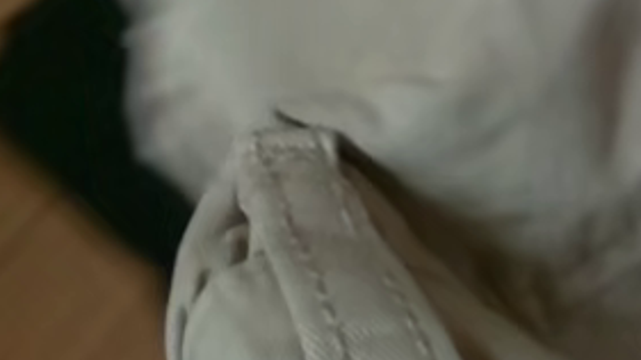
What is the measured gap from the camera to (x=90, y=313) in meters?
0.37

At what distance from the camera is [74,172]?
0.38 m

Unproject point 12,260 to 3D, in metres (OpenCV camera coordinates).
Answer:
(-0.174, 0.046, 0.401)

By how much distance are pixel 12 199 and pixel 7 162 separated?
0.074ft

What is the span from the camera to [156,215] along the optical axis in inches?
13.84

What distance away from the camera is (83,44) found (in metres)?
0.39

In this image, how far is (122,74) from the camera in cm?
37.2

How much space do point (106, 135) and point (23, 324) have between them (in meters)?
0.12

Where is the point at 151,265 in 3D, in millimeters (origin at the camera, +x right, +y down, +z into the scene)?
(-82, 41, 350)

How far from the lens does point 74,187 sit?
1.255 ft

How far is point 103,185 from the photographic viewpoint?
0.37 metres

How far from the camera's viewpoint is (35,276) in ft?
1.28

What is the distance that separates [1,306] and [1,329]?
0.042ft

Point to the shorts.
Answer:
(320, 352)
